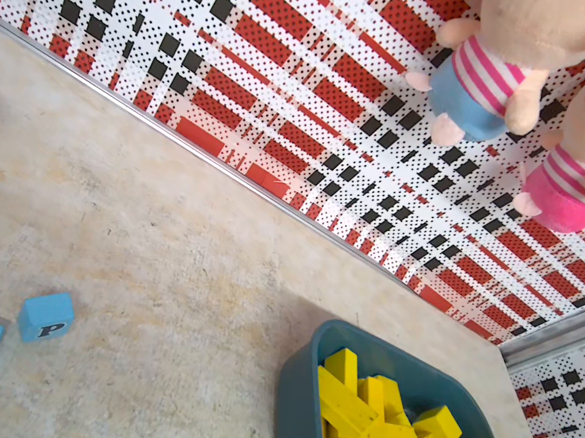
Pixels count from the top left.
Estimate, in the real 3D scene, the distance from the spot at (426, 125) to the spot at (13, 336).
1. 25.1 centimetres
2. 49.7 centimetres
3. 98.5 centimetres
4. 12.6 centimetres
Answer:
2. 49.7 centimetres
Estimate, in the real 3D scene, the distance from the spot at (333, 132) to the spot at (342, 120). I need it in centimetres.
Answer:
1.9 centimetres
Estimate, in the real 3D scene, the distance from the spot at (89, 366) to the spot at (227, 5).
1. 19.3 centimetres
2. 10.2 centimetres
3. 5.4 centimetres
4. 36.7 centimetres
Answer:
4. 36.7 centimetres
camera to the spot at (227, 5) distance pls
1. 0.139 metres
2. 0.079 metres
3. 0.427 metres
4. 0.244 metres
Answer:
3. 0.427 metres
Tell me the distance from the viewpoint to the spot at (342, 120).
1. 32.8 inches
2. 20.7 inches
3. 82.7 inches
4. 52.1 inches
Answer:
2. 20.7 inches
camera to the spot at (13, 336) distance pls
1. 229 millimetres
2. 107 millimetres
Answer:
1. 229 millimetres
